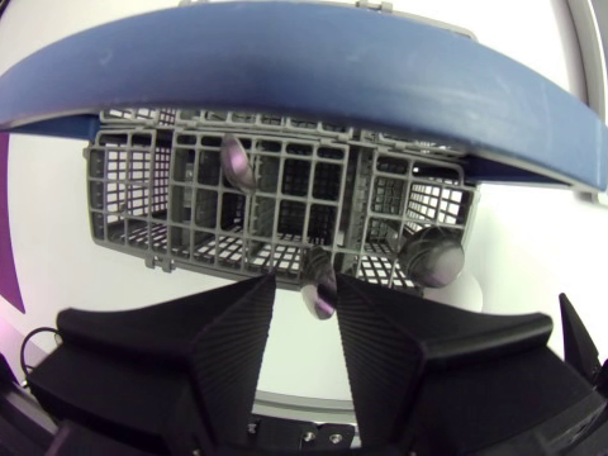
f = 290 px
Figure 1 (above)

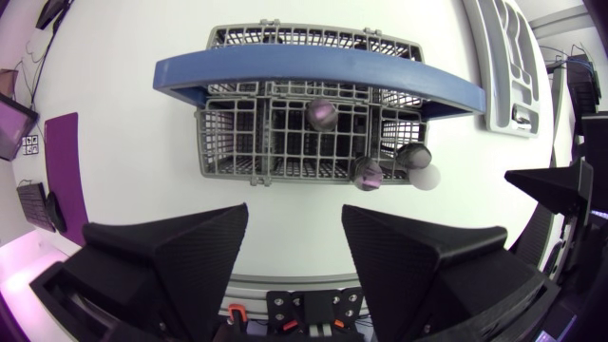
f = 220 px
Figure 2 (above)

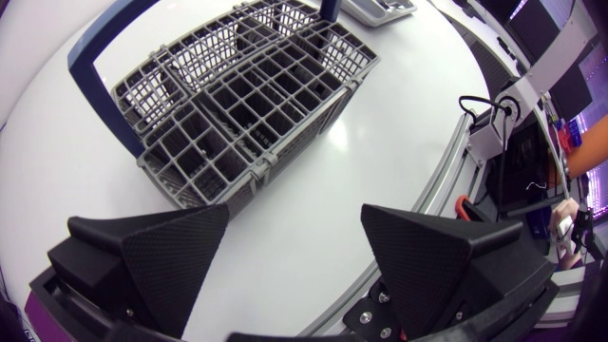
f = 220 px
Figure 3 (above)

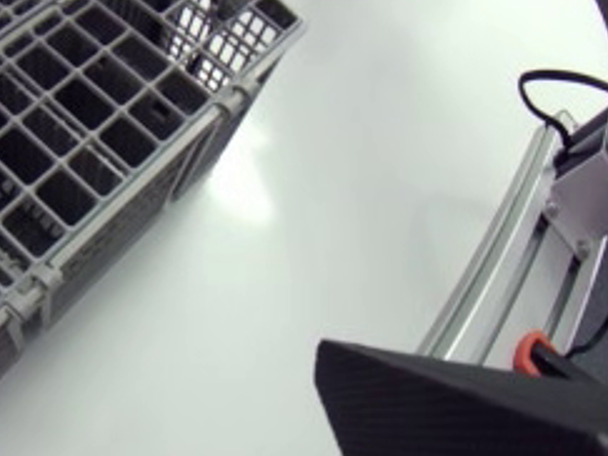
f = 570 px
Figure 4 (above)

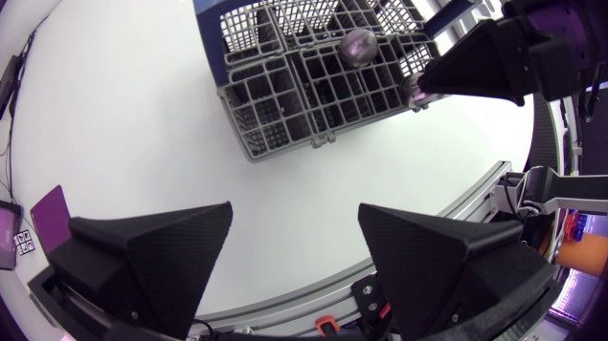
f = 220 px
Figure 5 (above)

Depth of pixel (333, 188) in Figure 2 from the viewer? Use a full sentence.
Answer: From the lens, pixel (333, 188) in Figure 2 is about 314mm away.
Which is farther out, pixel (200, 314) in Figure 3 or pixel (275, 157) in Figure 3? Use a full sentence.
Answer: Seen from the camera, of pixel (200, 314) in Figure 3 and pixel (275, 157) in Figure 3 the further one is pixel (200, 314) in Figure 3.
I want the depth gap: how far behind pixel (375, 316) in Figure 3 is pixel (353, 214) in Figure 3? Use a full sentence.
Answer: Along the optical axis, pixel (353, 214) in Figure 3 is offset behind pixel (375, 316) in Figure 3 by 83mm.
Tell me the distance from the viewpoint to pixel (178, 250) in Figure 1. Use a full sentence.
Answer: The z-distance from the camera to pixel (178, 250) in Figure 1 is 151mm.
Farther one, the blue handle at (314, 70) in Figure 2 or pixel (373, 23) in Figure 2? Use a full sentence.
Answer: Depth comparison of the blue handle at (314, 70) in Figure 2 and pixel (373, 23) in Figure 2: the farther is pixel (373, 23) in Figure 2.
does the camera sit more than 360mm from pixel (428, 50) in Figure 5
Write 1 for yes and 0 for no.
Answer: 0
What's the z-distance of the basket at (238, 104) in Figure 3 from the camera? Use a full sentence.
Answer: The basket at (238, 104) in Figure 3 lies at roughly 145mm from the camera.
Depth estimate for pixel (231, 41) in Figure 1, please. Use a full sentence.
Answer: Along the camera's viewing axis, pixel (231, 41) in Figure 1 is 30mm out.
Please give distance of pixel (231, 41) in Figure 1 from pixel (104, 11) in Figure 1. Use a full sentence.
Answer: Pixel (104, 11) in Figure 1 lies at a distance from pixel (231, 41) in Figure 1 of about 416mm.
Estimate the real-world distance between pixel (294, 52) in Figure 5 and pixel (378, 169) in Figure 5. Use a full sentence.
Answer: Taking depth into account, pixel (294, 52) in Figure 5 and pixel (378, 169) in Figure 5 are 208mm apart.
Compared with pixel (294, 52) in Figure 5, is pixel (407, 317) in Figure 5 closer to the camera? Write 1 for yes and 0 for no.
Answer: 1
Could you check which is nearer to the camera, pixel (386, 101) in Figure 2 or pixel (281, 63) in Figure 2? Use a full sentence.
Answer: Of the two, pixel (386, 101) in Figure 2 and pixel (281, 63) in Figure 2, the one nearest the camera is pixel (281, 63) in Figure 2.
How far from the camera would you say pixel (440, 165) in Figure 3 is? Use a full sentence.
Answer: The z-distance from the camera to pixel (440, 165) in Figure 3 is 288mm.
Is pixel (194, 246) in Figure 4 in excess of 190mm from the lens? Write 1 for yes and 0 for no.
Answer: 1
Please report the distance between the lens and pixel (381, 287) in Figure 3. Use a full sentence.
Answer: The range from the camera to pixel (381, 287) in Figure 3 is 182mm.
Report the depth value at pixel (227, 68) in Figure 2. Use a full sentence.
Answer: Looking through the camera, pixel (227, 68) in Figure 2 is about 87mm away.
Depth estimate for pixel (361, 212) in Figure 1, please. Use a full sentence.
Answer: Pixel (361, 212) in Figure 1 sits 134mm from the camera.
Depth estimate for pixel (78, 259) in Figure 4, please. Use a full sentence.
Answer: Relative to the camera, pixel (78, 259) in Figure 4 sits at a depth of 175mm.
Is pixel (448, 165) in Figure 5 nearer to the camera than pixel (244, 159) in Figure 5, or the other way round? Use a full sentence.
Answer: Between pixel (244, 159) in Figure 5 and pixel (448, 165) in Figure 5, the lens is nearest to pixel (244, 159) in Figure 5.
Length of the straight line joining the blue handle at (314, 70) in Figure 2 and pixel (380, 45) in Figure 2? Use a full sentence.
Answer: A straight line from the blue handle at (314, 70) in Figure 2 to pixel (380, 45) in Figure 2 would be 144mm long.
